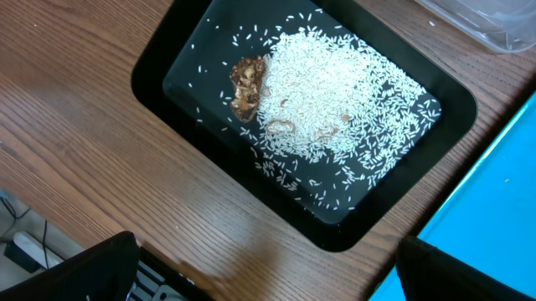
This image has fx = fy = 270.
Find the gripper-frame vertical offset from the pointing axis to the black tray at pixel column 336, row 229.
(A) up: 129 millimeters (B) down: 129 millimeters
(B)
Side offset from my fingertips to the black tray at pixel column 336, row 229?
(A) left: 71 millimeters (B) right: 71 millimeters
(B)
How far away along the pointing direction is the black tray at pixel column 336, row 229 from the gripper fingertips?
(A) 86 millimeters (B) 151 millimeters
(B)
